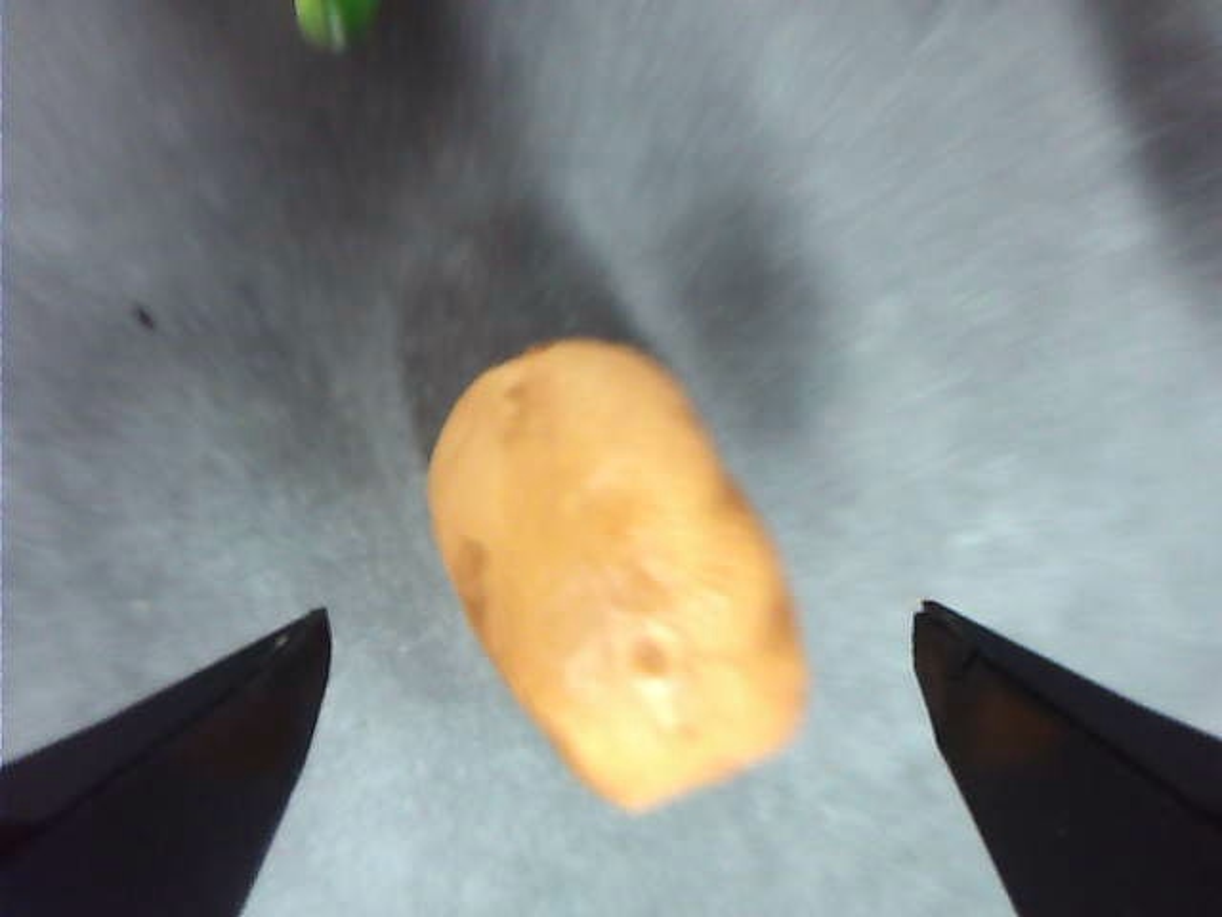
the potato length: 84mm
the potato observed depth: 142mm
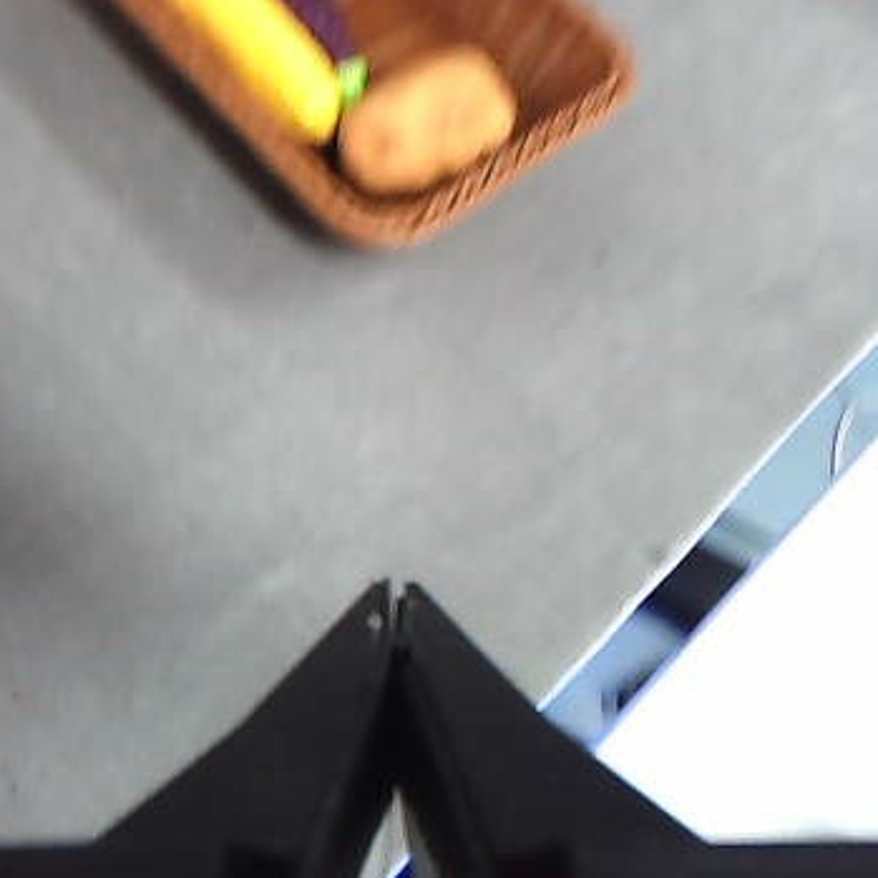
the potato at pixel 428,119 observed depth: 530mm
